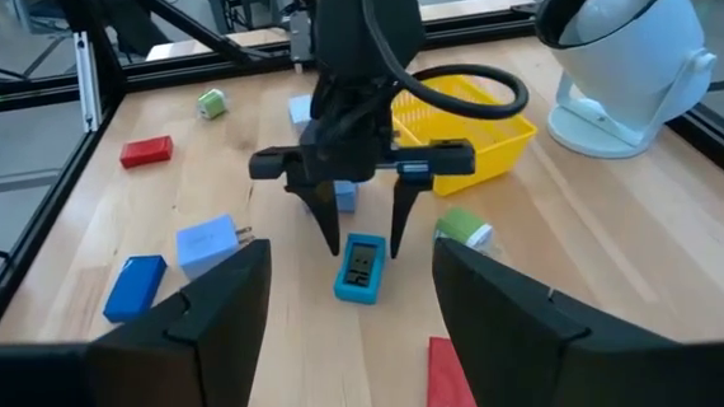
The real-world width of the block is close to 3.7 cm.
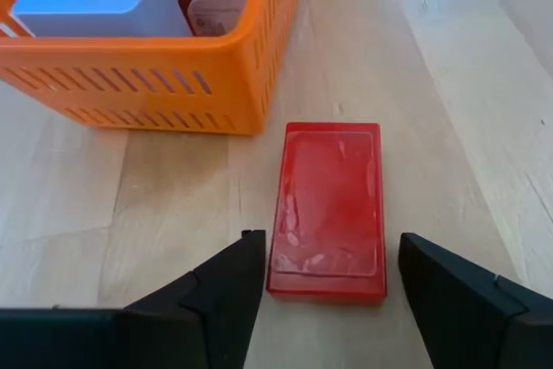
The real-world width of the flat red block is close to 3.4 cm.
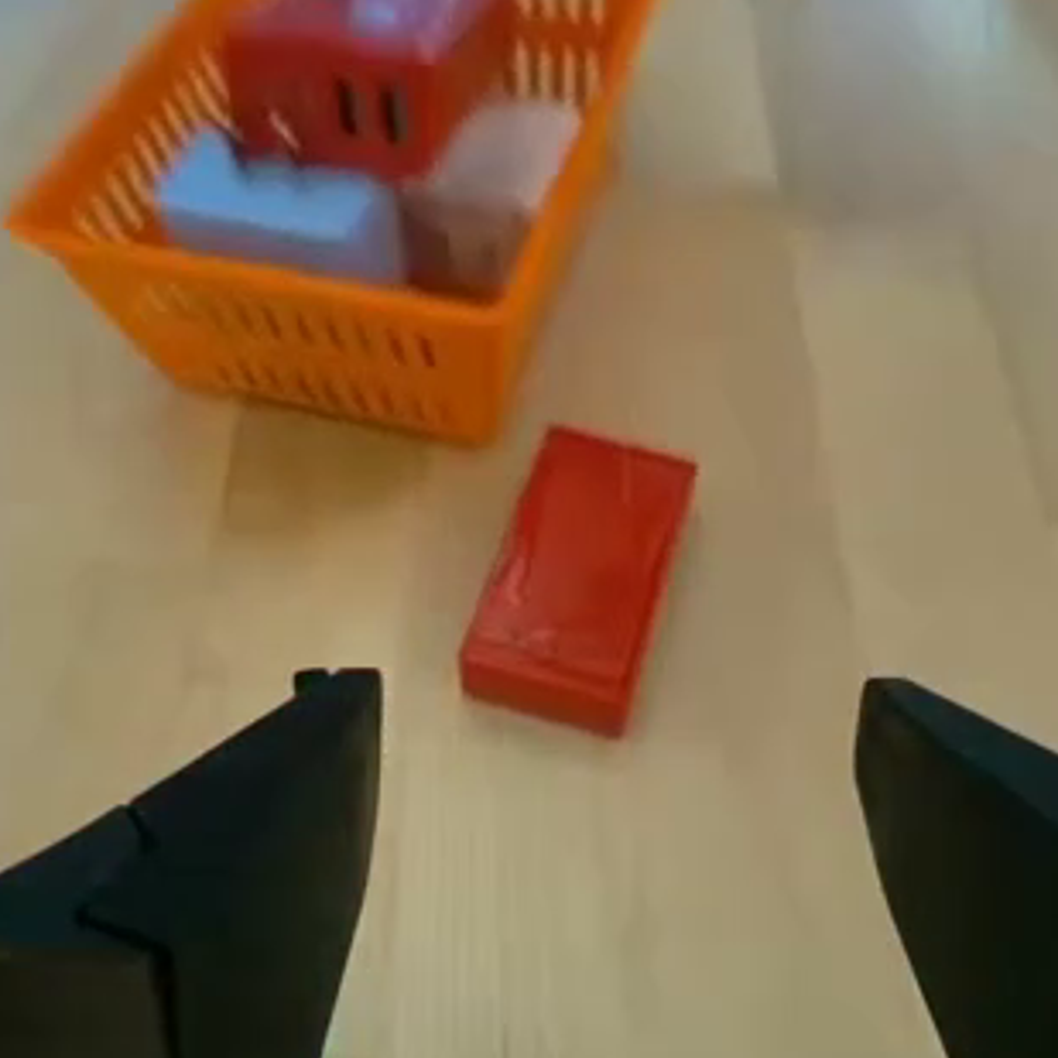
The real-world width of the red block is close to 3.4 cm.
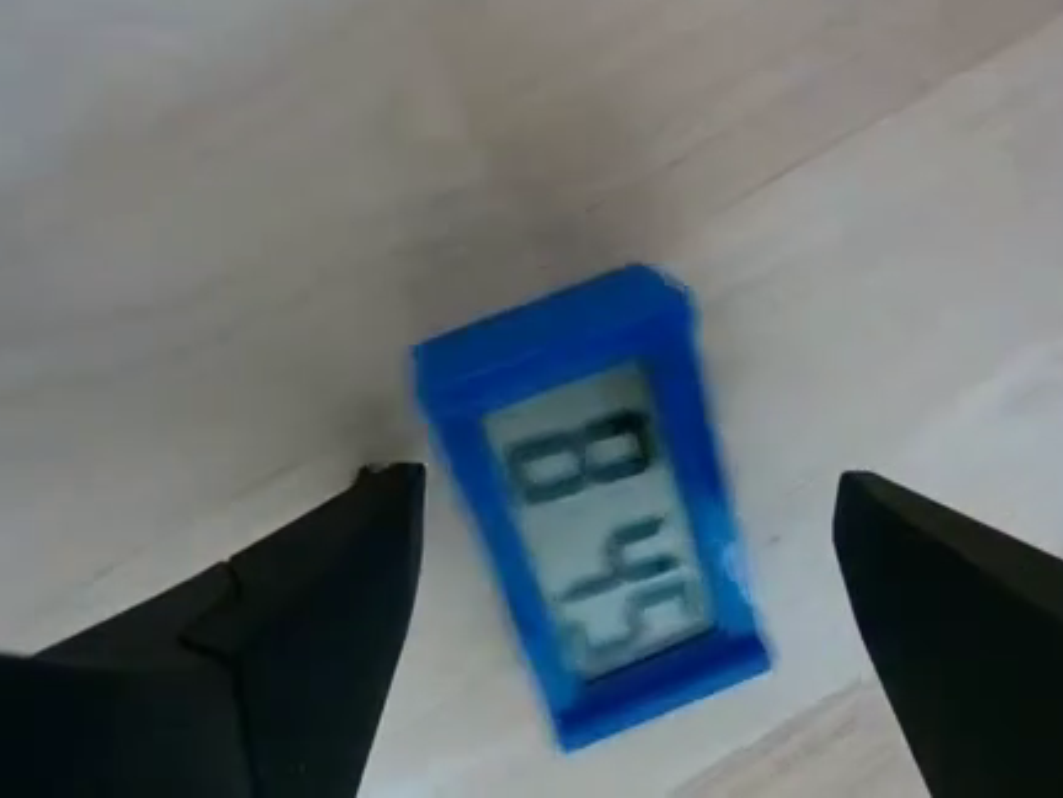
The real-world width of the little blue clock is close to 3.4 cm.
